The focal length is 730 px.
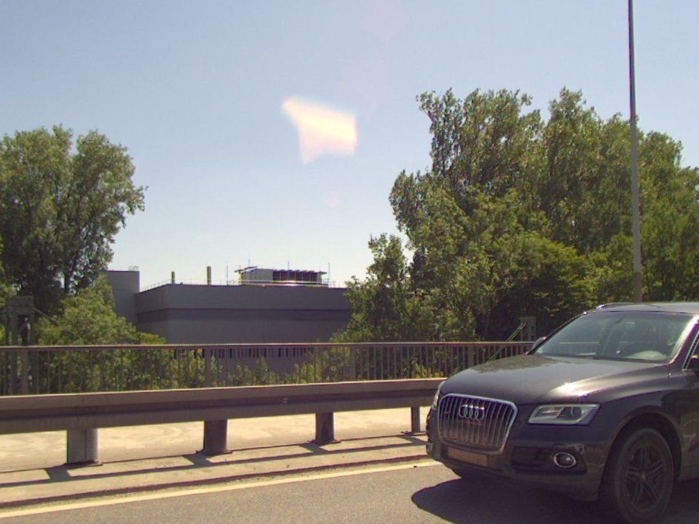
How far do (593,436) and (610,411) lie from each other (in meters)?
0.22

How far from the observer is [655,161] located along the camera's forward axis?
71.2m

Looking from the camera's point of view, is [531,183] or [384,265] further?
[531,183]

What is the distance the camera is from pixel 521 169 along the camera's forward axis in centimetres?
6436

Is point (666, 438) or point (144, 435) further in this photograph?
point (144, 435)

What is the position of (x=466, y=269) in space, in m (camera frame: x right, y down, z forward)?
(7.07, 0.50, 45.11)

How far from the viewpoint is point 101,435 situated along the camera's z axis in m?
7.68

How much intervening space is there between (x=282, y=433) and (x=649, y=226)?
47225mm

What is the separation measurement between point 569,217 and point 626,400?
74109 mm

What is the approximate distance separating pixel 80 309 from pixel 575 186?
46028 millimetres

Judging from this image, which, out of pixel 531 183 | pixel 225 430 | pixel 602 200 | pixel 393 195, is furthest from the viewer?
pixel 393 195

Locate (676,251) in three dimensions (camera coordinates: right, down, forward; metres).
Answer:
(19.88, -0.50, 46.20)

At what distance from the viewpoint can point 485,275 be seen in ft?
163

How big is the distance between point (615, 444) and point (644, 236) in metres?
45.4

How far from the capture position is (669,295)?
48.2 meters

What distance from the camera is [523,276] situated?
51.1 meters

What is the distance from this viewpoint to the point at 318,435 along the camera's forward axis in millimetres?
7851

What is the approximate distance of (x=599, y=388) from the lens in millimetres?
5573

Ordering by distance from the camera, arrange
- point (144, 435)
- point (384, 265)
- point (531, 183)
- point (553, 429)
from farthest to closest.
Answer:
1. point (531, 183)
2. point (384, 265)
3. point (144, 435)
4. point (553, 429)

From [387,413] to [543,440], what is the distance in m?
4.63

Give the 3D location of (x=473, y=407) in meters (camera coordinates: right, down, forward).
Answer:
(1.04, 1.19, 6.17)

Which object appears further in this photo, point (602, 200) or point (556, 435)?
point (602, 200)

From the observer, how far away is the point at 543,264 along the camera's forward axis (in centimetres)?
5450
